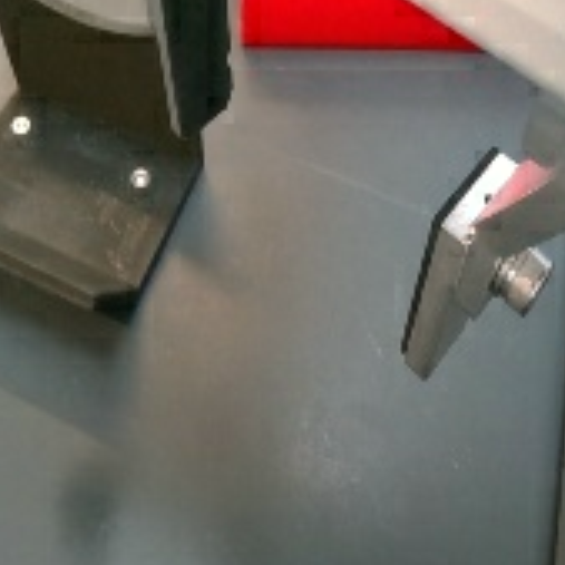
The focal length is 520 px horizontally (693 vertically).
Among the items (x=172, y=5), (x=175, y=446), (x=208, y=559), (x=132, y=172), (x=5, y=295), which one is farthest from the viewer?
(x=132, y=172)

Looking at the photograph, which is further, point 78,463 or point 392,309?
point 392,309

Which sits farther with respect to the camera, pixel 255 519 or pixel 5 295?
pixel 5 295

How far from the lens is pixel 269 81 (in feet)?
1.105

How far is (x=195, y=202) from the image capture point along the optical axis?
0.948ft

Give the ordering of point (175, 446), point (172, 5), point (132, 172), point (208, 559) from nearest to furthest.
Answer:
point (172, 5) → point (208, 559) → point (175, 446) → point (132, 172)

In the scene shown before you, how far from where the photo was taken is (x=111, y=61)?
0.271m

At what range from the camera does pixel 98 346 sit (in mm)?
247

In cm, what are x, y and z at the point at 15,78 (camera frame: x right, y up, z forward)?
(-16.6, 9.5, 32.4)

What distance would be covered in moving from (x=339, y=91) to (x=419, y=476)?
191mm

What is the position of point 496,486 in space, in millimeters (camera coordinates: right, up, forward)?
(95, -68, 228)

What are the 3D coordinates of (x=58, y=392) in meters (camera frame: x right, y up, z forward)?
(-0.102, -0.038, 0.235)

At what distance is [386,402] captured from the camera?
0.797ft

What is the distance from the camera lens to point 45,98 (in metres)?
0.307

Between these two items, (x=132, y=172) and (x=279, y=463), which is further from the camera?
(x=132, y=172)

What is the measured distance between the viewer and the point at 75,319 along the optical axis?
252 mm

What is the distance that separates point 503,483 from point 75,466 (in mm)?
187

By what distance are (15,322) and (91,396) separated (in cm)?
5.1

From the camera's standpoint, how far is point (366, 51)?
1.169ft

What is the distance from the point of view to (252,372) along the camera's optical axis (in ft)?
0.806

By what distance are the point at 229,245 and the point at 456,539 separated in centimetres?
15.2

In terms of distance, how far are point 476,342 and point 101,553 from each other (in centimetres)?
18.8

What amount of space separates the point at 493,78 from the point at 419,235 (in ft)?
0.403
